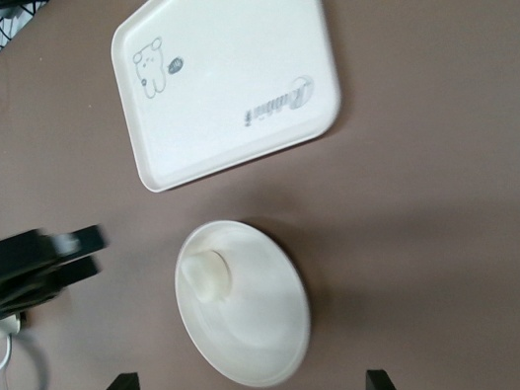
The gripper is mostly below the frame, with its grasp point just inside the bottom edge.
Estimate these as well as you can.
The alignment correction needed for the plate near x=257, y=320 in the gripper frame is 1.1 centimeters to the left and 6.3 centimeters down.
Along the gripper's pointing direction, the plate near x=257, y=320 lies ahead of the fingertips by 26.3 centimeters.
